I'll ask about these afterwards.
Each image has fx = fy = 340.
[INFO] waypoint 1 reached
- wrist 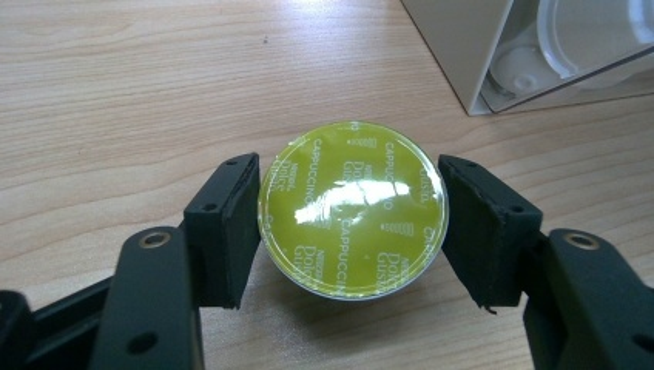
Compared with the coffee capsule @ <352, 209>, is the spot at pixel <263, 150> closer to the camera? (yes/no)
no
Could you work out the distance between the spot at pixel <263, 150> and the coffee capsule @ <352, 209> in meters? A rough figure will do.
0.08 metres
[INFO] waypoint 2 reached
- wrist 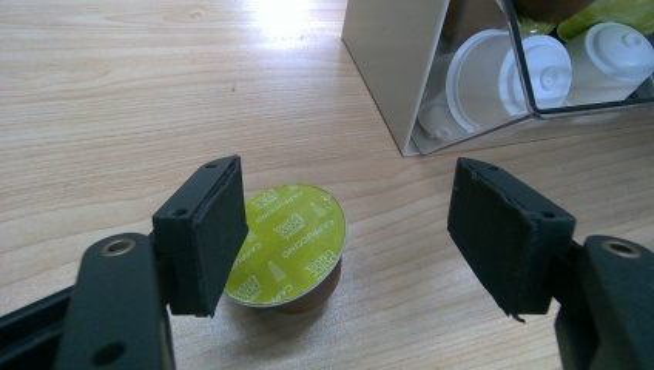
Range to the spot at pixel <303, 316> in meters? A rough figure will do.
0.14 metres
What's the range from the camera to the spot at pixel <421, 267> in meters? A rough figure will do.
0.16 metres
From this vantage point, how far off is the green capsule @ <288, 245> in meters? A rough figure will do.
0.11 metres
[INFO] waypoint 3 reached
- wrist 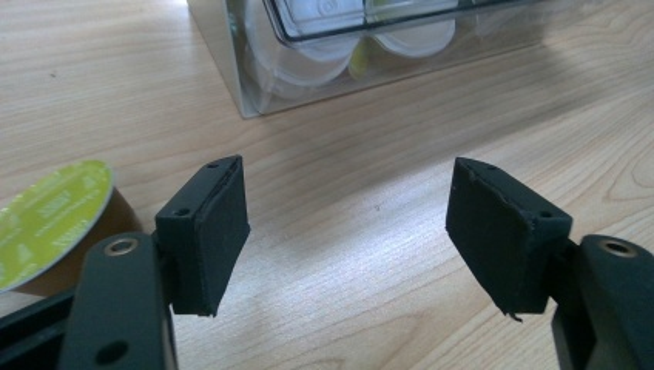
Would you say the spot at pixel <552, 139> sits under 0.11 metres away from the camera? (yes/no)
no
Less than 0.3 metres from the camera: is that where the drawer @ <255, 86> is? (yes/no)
yes
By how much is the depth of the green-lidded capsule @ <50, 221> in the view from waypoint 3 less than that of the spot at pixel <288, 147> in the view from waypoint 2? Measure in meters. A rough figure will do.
0.09 metres
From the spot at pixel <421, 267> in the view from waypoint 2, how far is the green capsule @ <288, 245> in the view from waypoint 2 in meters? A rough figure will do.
0.08 metres
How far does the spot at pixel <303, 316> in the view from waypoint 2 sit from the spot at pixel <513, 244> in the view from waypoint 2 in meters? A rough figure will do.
0.10 metres
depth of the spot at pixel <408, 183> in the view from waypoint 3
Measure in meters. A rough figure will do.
0.18 metres
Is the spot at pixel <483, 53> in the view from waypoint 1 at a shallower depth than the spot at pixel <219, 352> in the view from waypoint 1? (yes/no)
no
